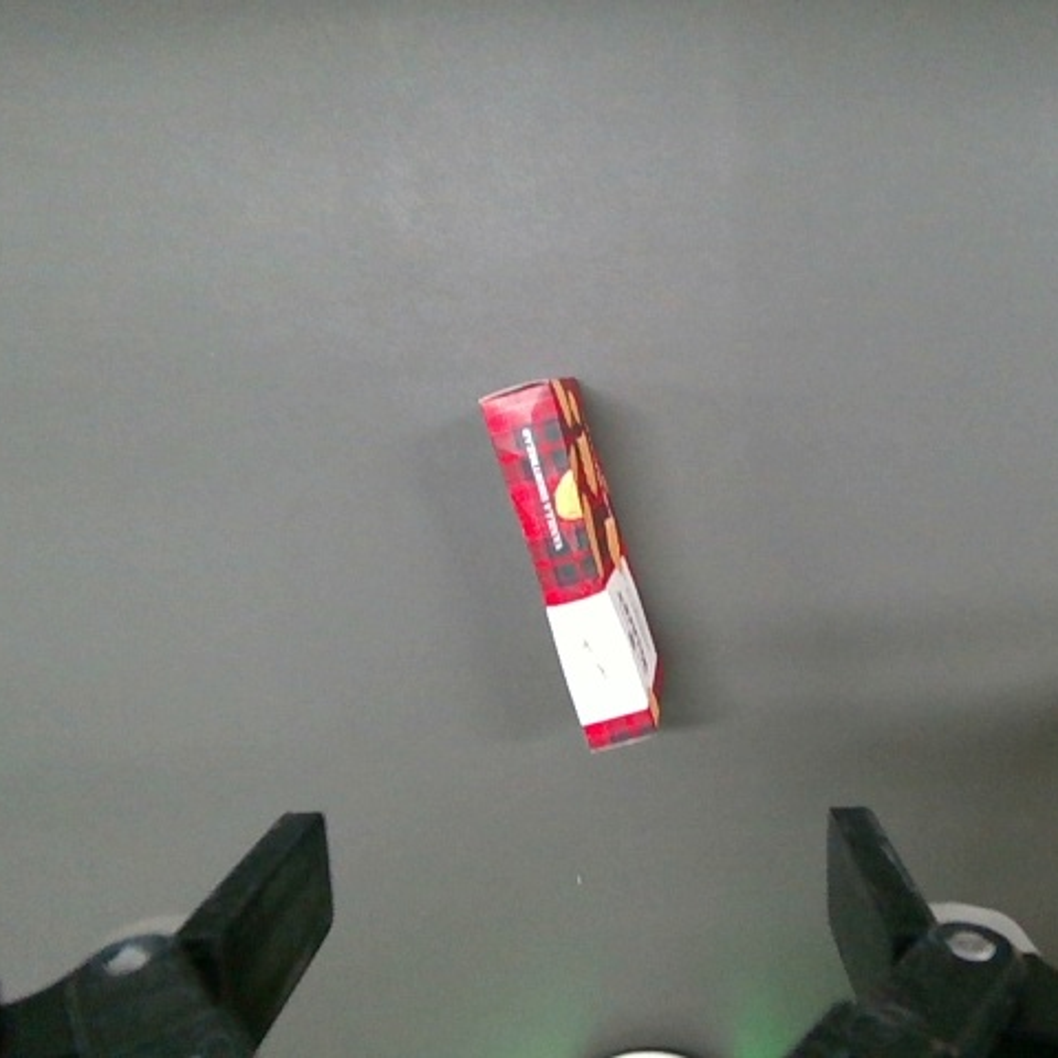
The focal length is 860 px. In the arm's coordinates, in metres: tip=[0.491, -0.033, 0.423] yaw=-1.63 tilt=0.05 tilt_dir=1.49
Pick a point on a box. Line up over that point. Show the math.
Box: pixel (576, 560)
Going straight down, the gripper lands at: (644, 516)
Error right in the image ≈ -0.035 m
Error up in the image ≈ -0.013 m
Image right, in the arm's axes = (cos(yaw), sin(yaw)) = (cos(-1.63), sin(-1.63)) = (-0.059, -0.998)
Image up, in the arm's axes = (-sin(yaw), cos(yaw)) = (0.998, -0.059)
Move = error right × image right + error up × image up = -0.035 × (-0.059, -0.998) + (-0.013) × (0.998, -0.059) = (-0.011, 0.036) m
Target = tip + move = (0.491, -0.033) + (-0.011, 0.036) = (0.480, 0.003) m
Distance to move = √((-0.011)² + 0.036²) = 0.038 m
Already lined up (within 0.02 m)? 0.038 ≥ 0.02, so no
